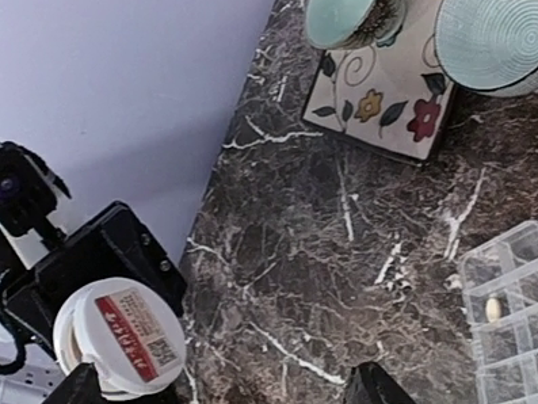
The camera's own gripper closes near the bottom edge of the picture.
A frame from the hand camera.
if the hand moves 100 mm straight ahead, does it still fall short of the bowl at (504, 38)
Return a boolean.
true
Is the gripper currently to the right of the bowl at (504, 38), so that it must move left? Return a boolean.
false
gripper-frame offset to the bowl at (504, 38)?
right 200 mm, up 37 mm and forward 233 mm
